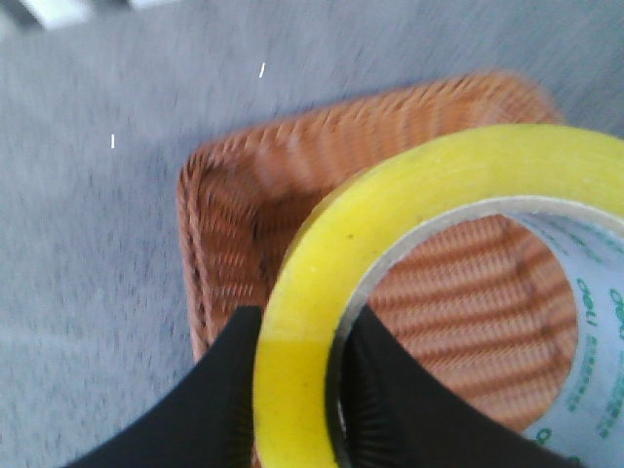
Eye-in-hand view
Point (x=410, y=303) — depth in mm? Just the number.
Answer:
324
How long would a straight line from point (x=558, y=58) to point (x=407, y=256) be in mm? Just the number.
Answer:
207
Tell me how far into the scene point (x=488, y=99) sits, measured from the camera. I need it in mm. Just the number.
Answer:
317
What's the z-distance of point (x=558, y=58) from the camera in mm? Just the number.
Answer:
384
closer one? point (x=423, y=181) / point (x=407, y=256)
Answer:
point (x=423, y=181)
